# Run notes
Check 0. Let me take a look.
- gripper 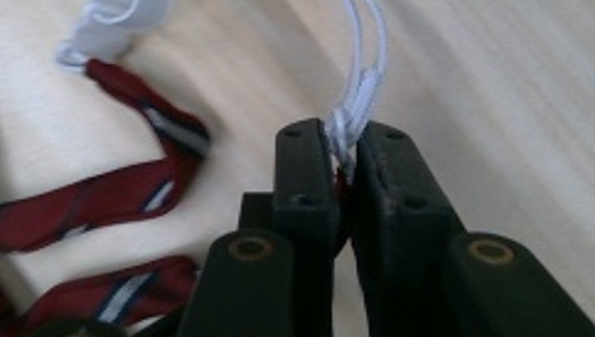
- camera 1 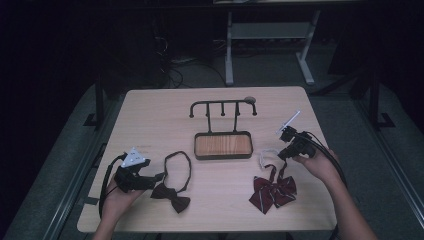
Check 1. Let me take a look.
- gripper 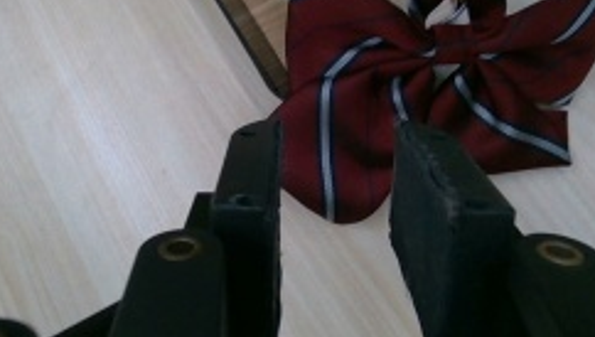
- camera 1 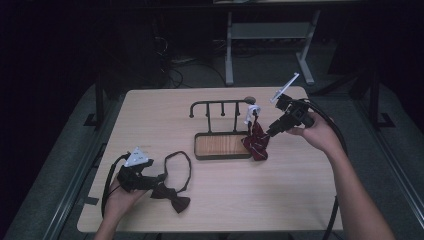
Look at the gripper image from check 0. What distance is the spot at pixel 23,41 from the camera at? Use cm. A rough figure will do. 14 cm
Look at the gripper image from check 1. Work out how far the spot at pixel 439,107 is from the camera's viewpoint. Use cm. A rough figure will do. 22 cm
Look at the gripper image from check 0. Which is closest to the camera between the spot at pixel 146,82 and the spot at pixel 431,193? the spot at pixel 431,193
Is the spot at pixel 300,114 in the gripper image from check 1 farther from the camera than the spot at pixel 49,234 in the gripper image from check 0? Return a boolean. true
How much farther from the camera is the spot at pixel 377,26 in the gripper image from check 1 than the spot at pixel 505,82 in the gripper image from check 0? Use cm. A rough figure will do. 7 cm
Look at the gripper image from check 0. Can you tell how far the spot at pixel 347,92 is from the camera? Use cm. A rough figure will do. 13 cm
